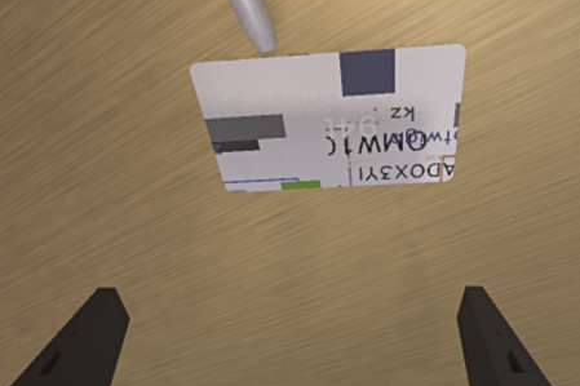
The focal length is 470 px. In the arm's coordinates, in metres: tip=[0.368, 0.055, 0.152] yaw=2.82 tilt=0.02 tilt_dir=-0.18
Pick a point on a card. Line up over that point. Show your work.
Card: pixel (333, 116)
Spot straight below the gripper: (306, 154)
Gap right in the picture ~ 0.009 m
Gap up in the picture ~ 0.016 m
Picture right, in the arm's axes = (cos(yaw), sin(yaw)) = (cos(2.82), sin(2.82)) = (-0.949, 0.316)
Picture up, in the arm's axes = (-sin(yaw), cos(yaw)) = (-0.316, -0.949)
Move = gap right * picture right + gap up * picture up = 0.009 * (-0.949, 0.316) + 0.016 * (-0.316, -0.949) = (-0.014, -0.012) m
New position = tip + move = (0.368, 0.055) + (-0.014, -0.012) = (0.354, 0.043) m
Distance to move = sqrt((-0.014)**2 + (-0.012)**2) = 0.018 m
Lined up already (within 0.02 m)? 0.018 < 0.02, so yes
